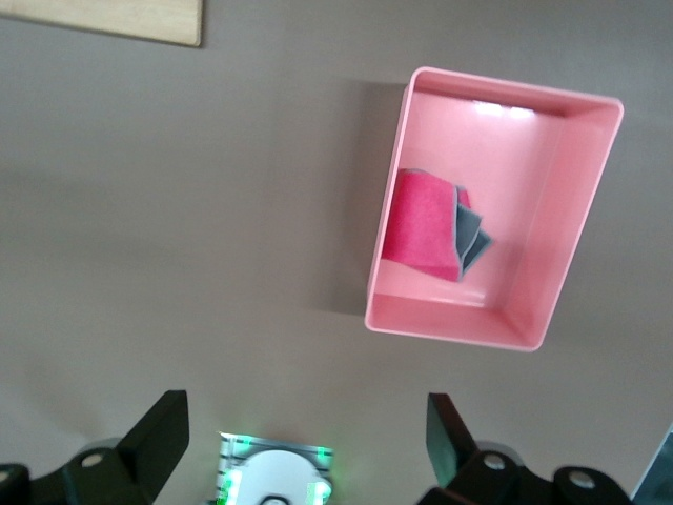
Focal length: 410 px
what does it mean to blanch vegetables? boil them briefly, then cool them in iced water
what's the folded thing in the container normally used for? it's normally used for wiping and cleaning surfaces.
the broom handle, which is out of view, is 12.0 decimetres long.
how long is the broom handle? 12.0 decimetres
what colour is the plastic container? light pink
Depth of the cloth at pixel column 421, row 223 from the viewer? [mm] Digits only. 564
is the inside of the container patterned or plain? it's plain and smooth, with no pattern on it.
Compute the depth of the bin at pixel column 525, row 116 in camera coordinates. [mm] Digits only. 547
